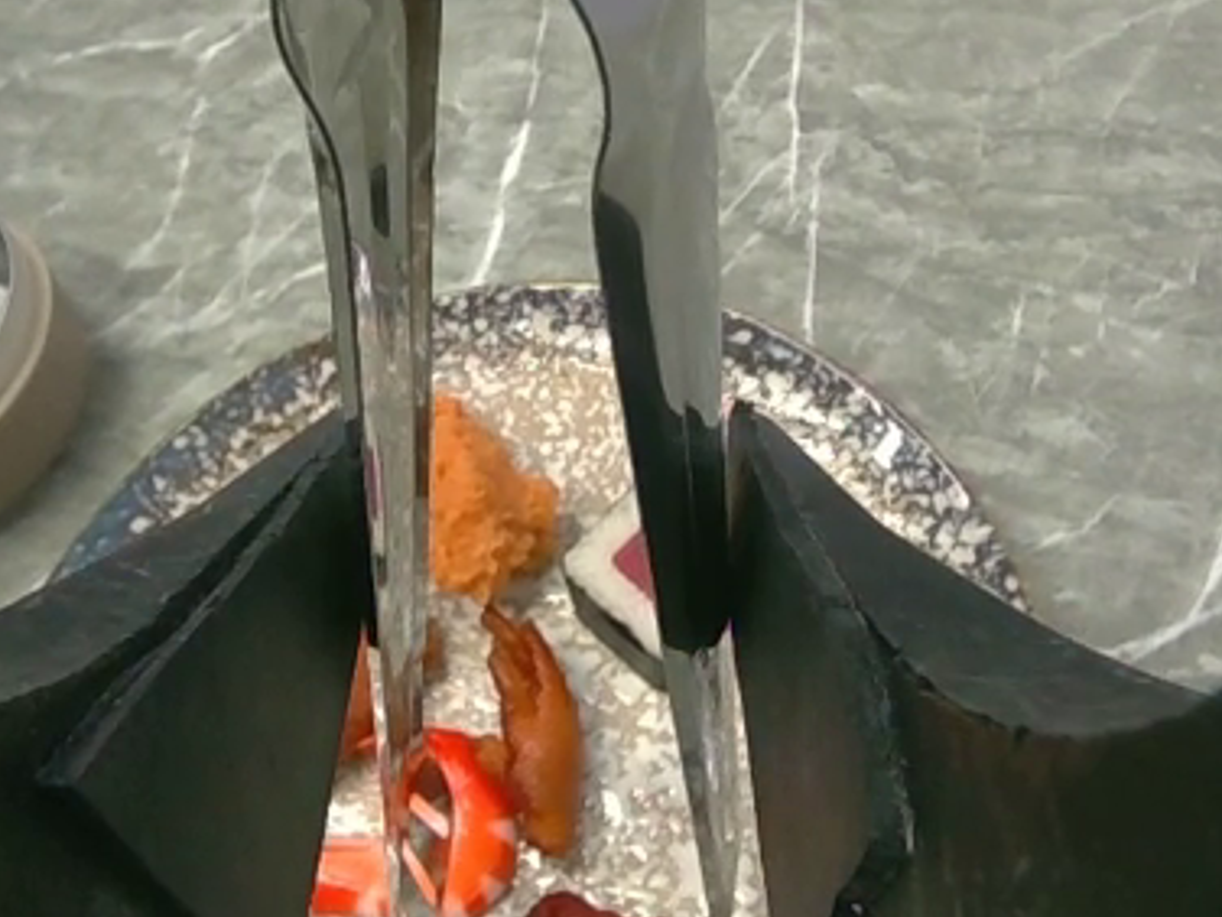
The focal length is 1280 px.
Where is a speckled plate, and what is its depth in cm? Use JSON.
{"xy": [518, 349], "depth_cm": 39.3}
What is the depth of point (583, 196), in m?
0.447
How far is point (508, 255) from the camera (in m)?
0.433
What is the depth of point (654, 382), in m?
0.110
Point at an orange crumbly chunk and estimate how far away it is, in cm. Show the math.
Position in the image: (489, 505)
Opposite edges: (491, 597), (496, 437)
Span in pixels = √((496 - 491)² + (597 - 437)²) = 160 px
True span ≈ 4.4 cm
Depth = focal length · true span / span in pixels = 1280 · 4.4 / 160 = 35.2 cm
